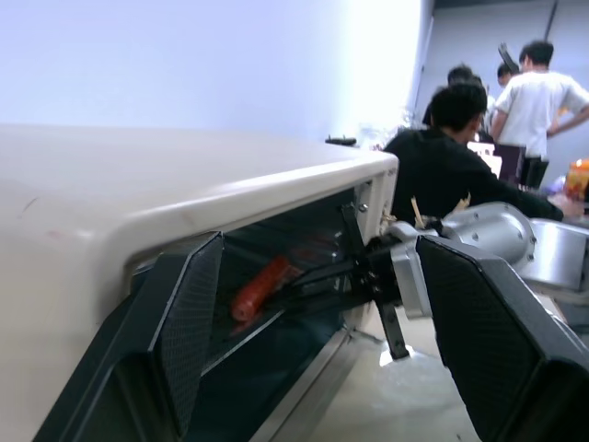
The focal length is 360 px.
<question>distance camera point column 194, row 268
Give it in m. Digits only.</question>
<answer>0.083</answer>
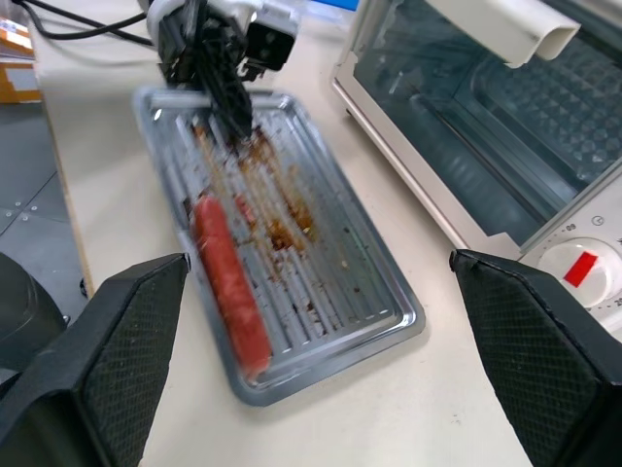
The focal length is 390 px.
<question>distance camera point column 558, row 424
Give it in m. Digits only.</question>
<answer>0.063</answer>
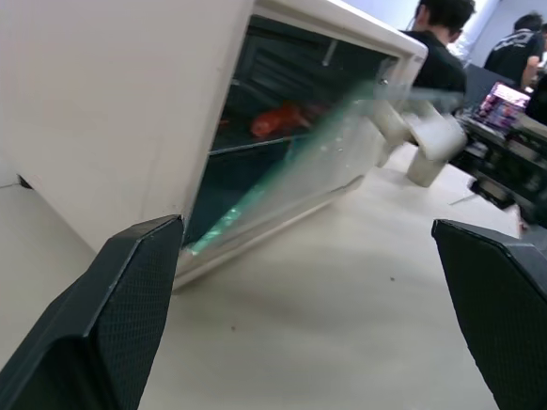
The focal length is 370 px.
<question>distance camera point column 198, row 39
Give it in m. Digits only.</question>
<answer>0.141</answer>
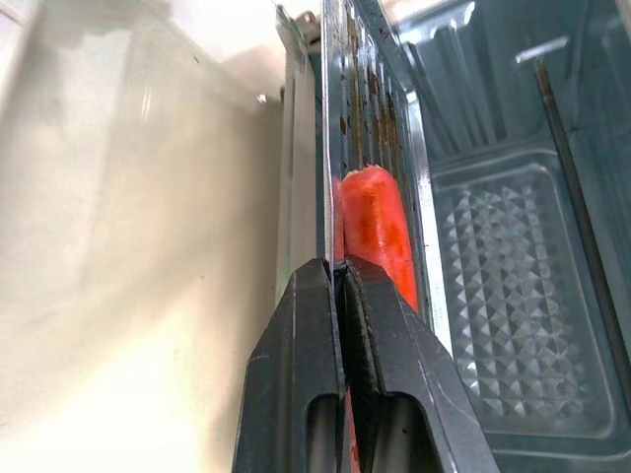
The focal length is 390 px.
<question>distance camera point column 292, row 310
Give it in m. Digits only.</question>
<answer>0.069</answer>
